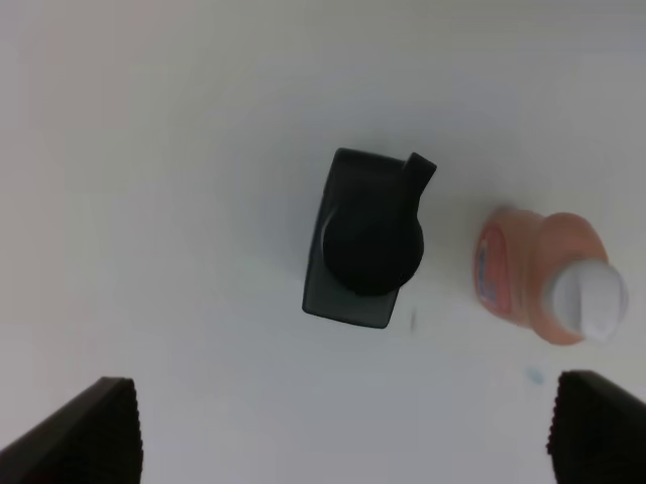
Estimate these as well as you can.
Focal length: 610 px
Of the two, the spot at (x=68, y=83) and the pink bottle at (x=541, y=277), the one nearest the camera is the pink bottle at (x=541, y=277).
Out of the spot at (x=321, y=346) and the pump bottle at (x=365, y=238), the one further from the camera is the spot at (x=321, y=346).
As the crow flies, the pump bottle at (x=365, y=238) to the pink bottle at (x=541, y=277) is 9cm.
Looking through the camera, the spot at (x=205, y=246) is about 34cm away.
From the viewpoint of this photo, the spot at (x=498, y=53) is 33cm away.
